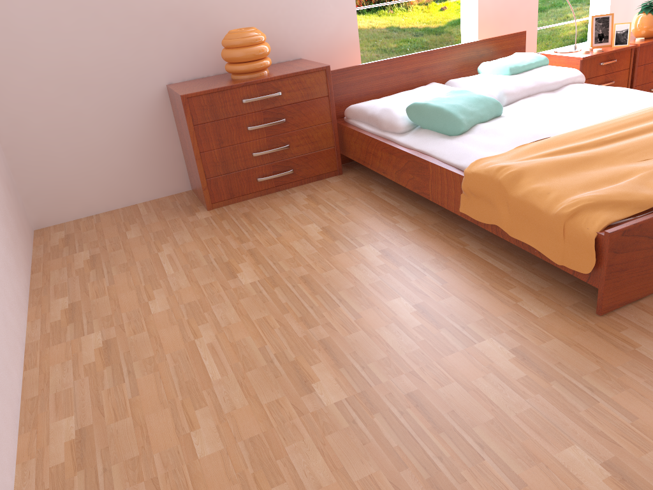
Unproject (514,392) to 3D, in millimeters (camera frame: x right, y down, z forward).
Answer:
(514, 403, 1549)

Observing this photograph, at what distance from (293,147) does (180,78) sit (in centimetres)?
73

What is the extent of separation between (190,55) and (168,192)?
0.79 meters

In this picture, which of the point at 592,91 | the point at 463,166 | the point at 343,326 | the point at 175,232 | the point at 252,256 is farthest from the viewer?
the point at 592,91

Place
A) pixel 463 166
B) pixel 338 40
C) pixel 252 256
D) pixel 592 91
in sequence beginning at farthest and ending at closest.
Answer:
pixel 338 40 > pixel 592 91 > pixel 252 256 > pixel 463 166

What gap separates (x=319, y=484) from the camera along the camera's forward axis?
4.44 ft

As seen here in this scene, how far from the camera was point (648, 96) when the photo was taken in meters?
2.83

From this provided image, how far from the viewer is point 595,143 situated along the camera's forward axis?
225 centimetres

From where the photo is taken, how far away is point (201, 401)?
1.67 meters

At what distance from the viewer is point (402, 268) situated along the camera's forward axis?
2.23m

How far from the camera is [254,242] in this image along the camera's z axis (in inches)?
103

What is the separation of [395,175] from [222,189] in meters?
0.93

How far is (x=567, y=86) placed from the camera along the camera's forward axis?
3.18 m

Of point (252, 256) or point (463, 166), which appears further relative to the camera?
point (252, 256)

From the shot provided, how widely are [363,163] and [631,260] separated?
161 centimetres

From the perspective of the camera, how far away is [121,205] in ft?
10.7

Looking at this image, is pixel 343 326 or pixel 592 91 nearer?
pixel 343 326

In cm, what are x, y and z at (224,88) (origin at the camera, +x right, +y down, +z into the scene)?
(-51, -79, 285)

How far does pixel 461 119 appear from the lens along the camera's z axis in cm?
262

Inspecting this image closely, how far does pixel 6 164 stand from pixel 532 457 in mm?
2760

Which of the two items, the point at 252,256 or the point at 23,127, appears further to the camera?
the point at 23,127

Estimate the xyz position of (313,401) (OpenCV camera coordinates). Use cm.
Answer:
(-4, 45, 161)

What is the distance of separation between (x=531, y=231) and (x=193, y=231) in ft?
5.30
